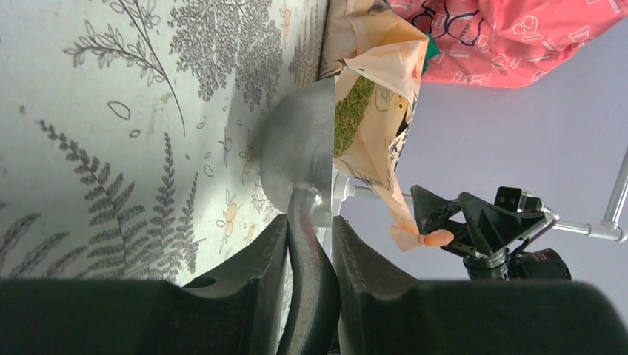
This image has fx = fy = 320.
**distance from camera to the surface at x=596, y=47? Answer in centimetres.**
Roughly 71.7 centimetres

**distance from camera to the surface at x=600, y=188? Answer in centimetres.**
Roughly 72.3 centimetres

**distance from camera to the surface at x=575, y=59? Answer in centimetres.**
Roughly 72.6 centimetres

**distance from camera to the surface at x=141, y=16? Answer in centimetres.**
Roughly 9.0 centimetres

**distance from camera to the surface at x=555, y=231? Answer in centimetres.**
Roughly 72.2 centimetres

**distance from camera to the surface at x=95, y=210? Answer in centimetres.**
Roughly 8.8 centimetres

